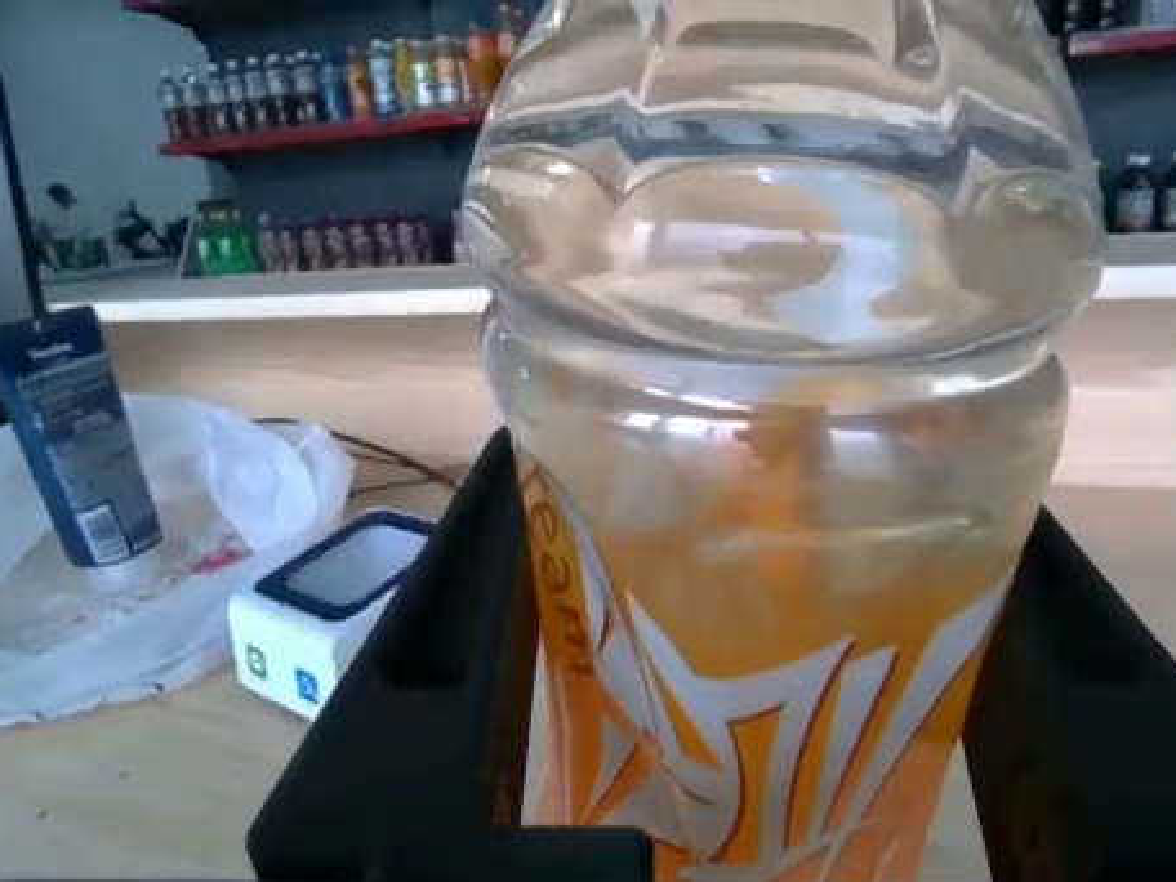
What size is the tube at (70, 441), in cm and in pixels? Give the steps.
Real size: about 18.4 cm
Edge pixels: (34, 319), (114, 586)
Size in the image = sqrt((114 - 34)^2 + (586 - 319)^2) = 279 px
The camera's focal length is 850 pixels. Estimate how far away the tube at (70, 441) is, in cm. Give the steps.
Depth = focal length * real size / size in the image = 850 * 18.4 / 279 = 56.1 cm
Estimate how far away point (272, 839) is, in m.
0.065
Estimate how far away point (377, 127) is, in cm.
206.5
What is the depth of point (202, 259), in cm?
225.6
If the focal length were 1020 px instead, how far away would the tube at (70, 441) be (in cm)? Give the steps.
Depth = focal length * real size / size in the image = 1020 * 18.4 / 279 = 67.3 cm
